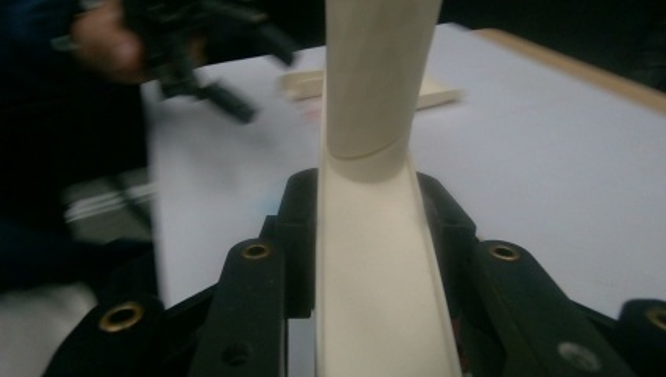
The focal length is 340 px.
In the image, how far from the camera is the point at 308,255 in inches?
3.11

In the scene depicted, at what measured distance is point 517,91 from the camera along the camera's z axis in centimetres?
40.1

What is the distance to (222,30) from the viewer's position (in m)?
0.289

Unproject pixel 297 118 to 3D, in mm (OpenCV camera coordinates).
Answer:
(-37, -74, 363)

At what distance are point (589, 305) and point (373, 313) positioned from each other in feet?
0.648

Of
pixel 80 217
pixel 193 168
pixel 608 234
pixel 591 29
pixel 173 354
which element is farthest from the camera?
pixel 591 29

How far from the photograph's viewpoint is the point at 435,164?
0.302 m

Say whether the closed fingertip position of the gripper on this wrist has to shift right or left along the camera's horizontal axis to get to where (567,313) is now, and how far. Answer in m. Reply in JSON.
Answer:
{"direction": "right", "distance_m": 0.030}

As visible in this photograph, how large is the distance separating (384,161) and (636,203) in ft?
0.915

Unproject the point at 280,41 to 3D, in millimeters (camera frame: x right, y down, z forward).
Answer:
(-45, -127, 294)

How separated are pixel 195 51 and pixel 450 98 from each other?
260 millimetres

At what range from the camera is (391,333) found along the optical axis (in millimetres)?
68

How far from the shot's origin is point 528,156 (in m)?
0.308

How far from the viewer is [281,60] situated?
305 mm

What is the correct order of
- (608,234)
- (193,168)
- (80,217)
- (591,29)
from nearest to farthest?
1. (608,234)
2. (193,168)
3. (80,217)
4. (591,29)

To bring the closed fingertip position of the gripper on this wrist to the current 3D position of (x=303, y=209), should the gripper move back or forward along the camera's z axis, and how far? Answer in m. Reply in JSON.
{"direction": "back", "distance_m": 0.027}

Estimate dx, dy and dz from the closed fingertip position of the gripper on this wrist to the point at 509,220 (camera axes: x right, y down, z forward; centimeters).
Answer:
(12.2, 1.7, 13.8)

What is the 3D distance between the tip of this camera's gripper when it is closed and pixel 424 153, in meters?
0.219

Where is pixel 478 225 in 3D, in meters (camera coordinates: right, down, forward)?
(0.106, 0.027, 0.247)

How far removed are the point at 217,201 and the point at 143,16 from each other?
0.473ft

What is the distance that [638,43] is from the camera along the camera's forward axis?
135.4cm

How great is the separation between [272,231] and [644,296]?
0.243 m

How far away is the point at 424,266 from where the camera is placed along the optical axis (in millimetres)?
77

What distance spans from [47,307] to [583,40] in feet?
5.586

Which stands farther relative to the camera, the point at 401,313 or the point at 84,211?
the point at 84,211
